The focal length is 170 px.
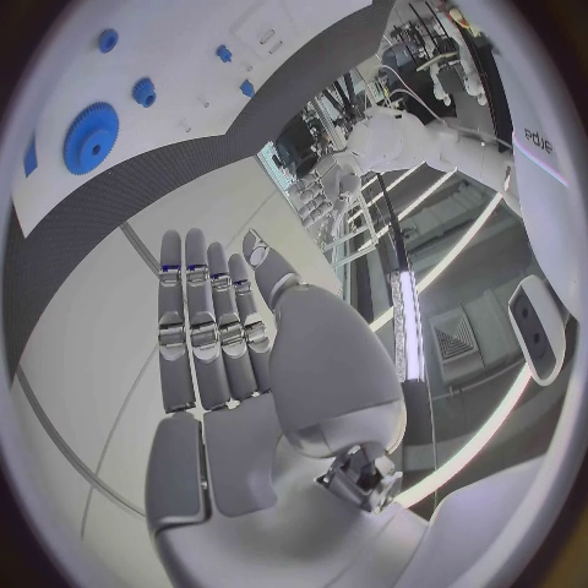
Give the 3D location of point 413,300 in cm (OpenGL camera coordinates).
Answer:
(50.3, -2.3, -55.4)

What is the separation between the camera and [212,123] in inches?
9.38

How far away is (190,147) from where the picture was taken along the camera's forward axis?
0.251 metres

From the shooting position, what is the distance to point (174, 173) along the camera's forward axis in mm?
278

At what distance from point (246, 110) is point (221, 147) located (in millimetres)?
116

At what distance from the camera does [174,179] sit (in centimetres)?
29.9

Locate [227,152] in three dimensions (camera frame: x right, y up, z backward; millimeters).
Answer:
(-189, 350, -421)

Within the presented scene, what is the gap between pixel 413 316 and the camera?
1.780ft

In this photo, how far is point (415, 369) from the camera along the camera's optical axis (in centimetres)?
46.6

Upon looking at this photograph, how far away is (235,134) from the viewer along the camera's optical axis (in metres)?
0.359

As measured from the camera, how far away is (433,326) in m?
1.939

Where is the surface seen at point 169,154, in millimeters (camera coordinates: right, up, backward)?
(-216, 202, -214)

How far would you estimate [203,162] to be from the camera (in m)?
0.356
